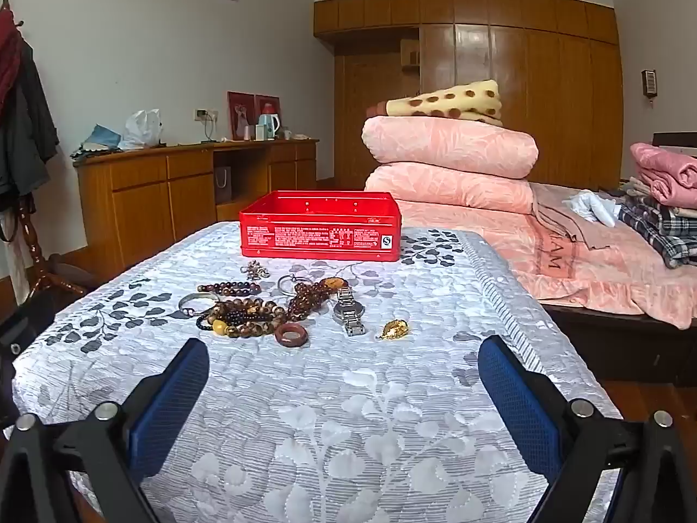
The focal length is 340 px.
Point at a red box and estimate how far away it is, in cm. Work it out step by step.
Pixel: (318, 222)
Opposite edges: (240, 223), (400, 226)
Apparent span = √((400 − 240)² + (226 − 223)²) = 160 px
Actual span ≈ 24.1 cm
Depth = focal length × actual span / apparent span = 340 × 24.1 / 160 = 51.2 cm
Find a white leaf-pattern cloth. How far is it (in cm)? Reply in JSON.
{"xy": [336, 458], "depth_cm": 17.0}
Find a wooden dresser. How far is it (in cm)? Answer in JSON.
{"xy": [142, 200], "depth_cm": 157.7}
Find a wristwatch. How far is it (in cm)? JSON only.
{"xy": [348, 311], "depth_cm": 34.4}
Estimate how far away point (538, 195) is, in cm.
110.8
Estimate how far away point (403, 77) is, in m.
3.722
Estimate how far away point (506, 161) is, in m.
1.034
